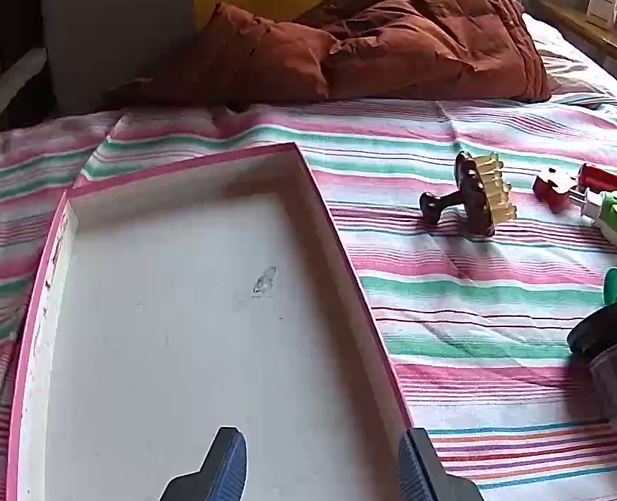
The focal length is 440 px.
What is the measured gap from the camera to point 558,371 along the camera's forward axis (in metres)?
0.23

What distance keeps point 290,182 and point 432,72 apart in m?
0.24

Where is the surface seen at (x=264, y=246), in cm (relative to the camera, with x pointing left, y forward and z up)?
(2.9, 29.5, 0.3)

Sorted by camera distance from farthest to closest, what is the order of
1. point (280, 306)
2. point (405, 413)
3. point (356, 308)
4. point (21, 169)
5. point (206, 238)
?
point (21, 169), point (206, 238), point (280, 306), point (356, 308), point (405, 413)

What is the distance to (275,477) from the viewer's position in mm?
185

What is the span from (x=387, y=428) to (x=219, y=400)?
87 mm

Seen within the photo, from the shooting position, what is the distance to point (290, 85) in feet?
1.43

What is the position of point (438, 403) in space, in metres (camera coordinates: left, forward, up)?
(-0.069, 0.215, -0.079)

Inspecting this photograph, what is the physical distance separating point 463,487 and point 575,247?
0.997 ft

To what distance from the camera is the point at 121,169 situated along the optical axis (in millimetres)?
381

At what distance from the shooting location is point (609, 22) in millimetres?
886

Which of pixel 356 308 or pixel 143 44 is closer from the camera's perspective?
pixel 356 308

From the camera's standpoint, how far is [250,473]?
18.7 cm

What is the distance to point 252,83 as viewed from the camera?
435mm

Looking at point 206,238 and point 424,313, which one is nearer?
point 424,313

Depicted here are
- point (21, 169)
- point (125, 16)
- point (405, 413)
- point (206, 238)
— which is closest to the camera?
point (405, 413)

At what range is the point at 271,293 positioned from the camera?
0.870 ft

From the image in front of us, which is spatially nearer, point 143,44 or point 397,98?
point 397,98

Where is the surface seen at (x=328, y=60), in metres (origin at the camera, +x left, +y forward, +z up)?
(-0.020, 0.449, 0.208)

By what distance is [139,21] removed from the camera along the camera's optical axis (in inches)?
33.76

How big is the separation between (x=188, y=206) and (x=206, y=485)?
268mm

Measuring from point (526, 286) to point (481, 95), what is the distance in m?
0.30

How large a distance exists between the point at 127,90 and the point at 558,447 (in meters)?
0.53
